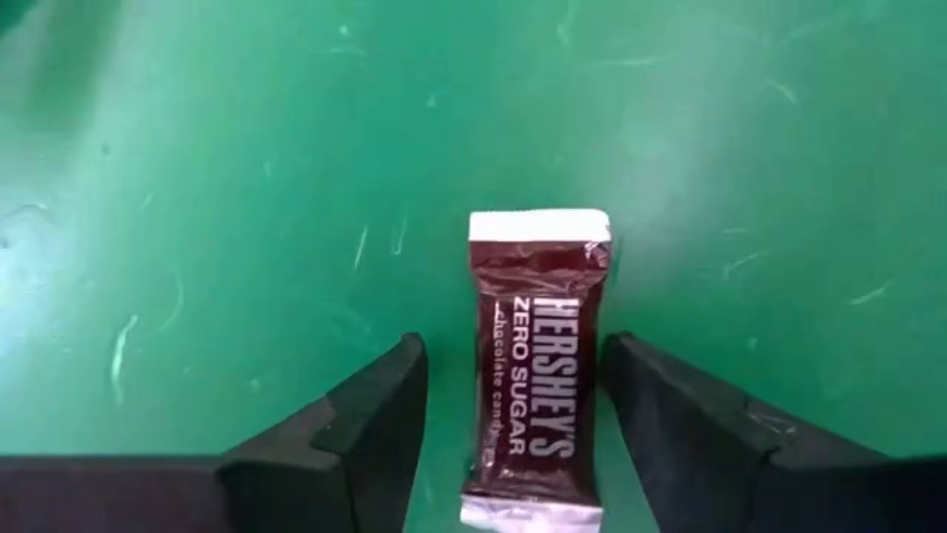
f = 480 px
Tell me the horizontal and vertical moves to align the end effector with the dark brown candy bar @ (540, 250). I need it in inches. Correction is 0.1 in to the right and 0.9 in up.
